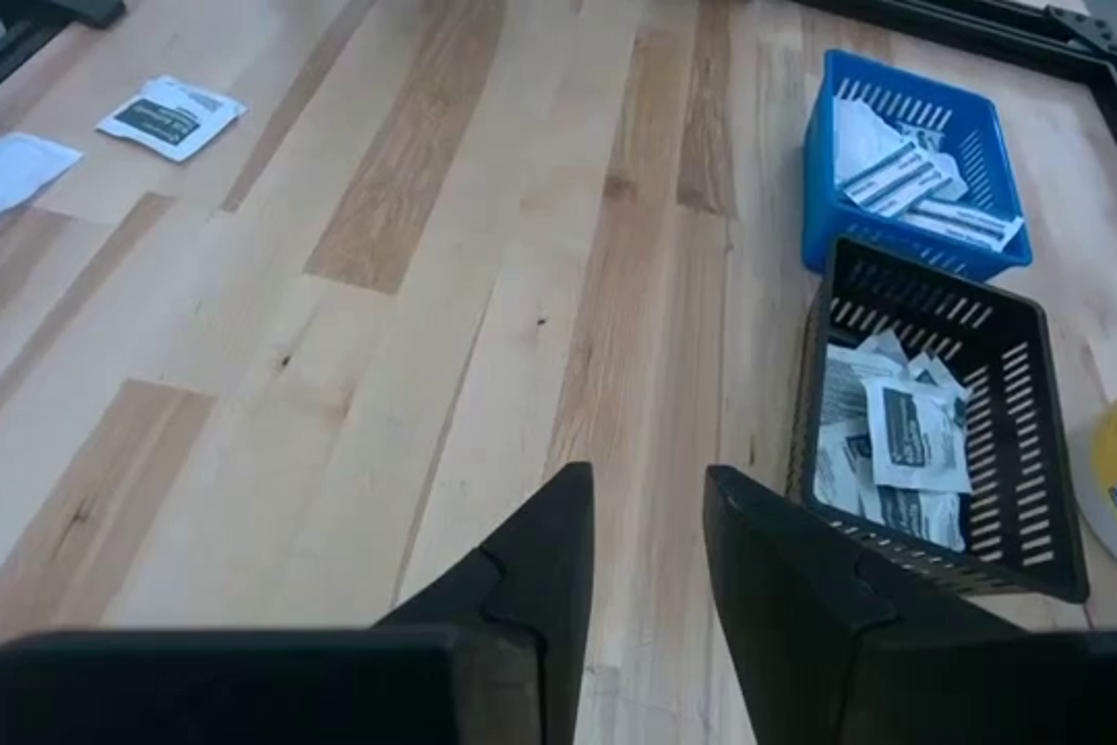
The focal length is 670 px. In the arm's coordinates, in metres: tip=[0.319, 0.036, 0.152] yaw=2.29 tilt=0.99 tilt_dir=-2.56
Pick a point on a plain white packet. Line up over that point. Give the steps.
Plain white packet: at (17, 162)
Spot straight below the gripper: (528, 686)
Error right in the picture ≈ -0.257 m
Error up in the picture ≈ 0.217 m
Picture right, in the arm's axes = (cos(yaw), sin(yaw)) = (cos(2.29), sin(2.29)) = (-0.659, 0.752)
Picture up, in the arm's axes = (-sin(yaw), cos(yaw)) = (-0.752, -0.659)
Move = error right × picture right + error up × picture up = -0.257 × (-0.659, 0.752) + 0.217 × (-0.752, -0.659) = (0.006, -0.336) m
New position = tip + move = (0.319, 0.036) + (0.006, -0.336) = (0.325, -0.300) m
Length of the move = √(0.006² + (-0.336)²) = 0.336 m
Lined up already (within 0.02 m)? 0.336 ≥ 0.02, so no
